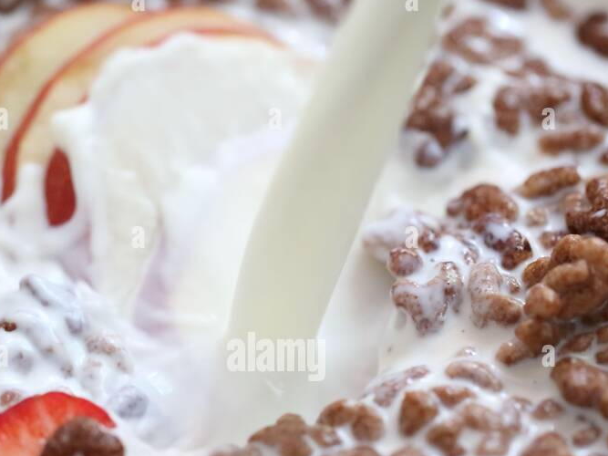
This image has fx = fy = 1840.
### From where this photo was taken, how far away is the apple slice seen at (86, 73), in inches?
~11.8 in.

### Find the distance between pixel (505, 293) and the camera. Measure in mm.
~267 mm.

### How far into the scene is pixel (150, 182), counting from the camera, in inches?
~11.4 in.

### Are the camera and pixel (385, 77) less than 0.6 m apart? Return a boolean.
True

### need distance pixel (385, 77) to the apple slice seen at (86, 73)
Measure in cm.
~5.8 cm.

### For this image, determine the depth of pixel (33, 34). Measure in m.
~0.307 m.

